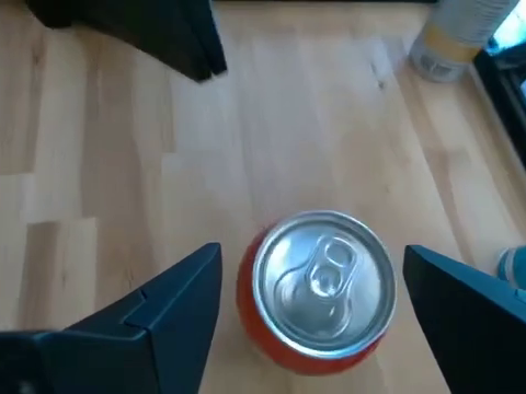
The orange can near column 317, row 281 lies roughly 23 mm from the fingertips.
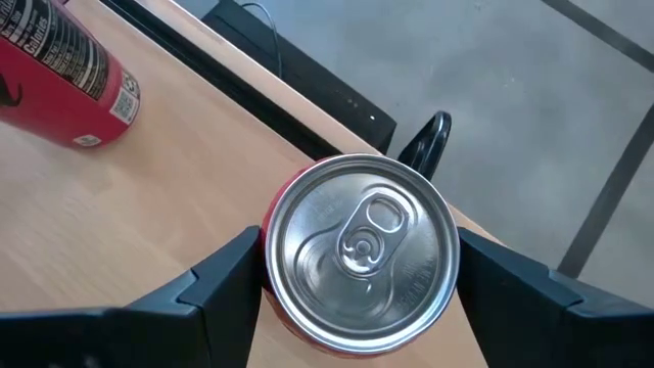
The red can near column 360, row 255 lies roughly 17 mm from the fingertips.
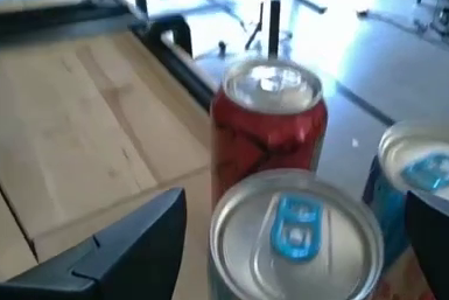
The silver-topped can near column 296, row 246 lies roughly 14 mm from the fingertips.
